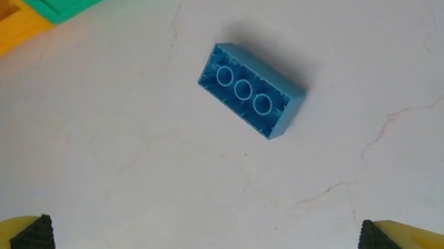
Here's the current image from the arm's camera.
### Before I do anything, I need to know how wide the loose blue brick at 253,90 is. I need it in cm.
Roughly 3.7 centimetres.

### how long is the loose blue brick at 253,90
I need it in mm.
It comes to about 67 millimetres.

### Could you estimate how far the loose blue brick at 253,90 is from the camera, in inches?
It's roughly 10.6 inches from the lens.

